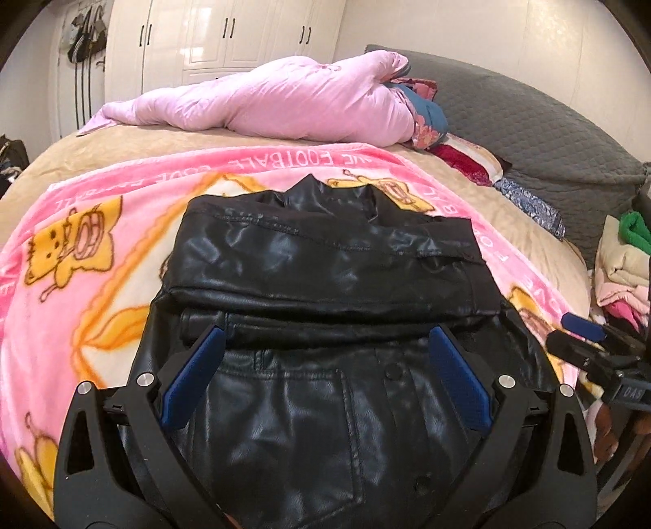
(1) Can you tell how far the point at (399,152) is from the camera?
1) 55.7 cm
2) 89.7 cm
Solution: 2)
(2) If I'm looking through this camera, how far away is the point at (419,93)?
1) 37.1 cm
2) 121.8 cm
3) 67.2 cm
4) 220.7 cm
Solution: 2)
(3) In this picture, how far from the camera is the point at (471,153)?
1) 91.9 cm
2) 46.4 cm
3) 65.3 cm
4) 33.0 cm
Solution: 1)
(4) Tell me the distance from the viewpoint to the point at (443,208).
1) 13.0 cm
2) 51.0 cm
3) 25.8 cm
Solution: 2)
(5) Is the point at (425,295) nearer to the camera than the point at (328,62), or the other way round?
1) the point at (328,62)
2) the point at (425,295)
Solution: 2)
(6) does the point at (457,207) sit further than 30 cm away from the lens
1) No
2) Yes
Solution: 2)
